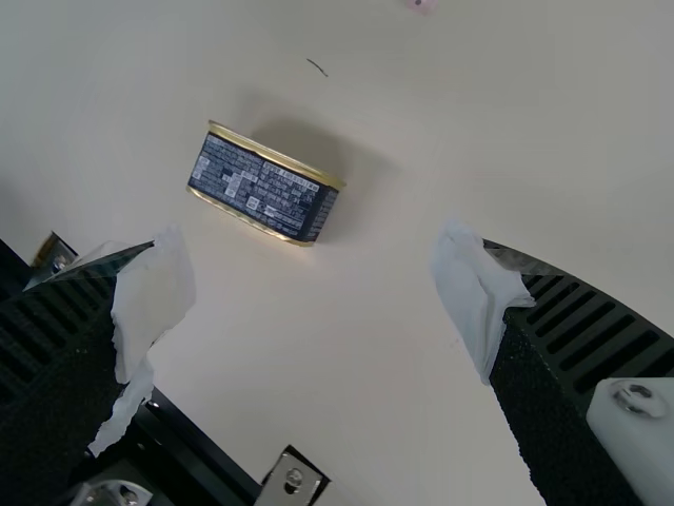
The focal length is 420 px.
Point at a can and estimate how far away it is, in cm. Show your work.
Location: (263, 188)
Edge pixels: (245, 221), (277, 152)
Span in the image = √((277 - 245)² + (221 - 152)²) = 76 px
Actual span ≈ 4.8 cm
Distance from the camera = focal length × actual span / span in the image = 420 × 4.8 / 76 = 26.5 cm
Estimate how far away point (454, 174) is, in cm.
28.6
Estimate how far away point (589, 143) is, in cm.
26.5
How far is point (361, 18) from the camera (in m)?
0.309
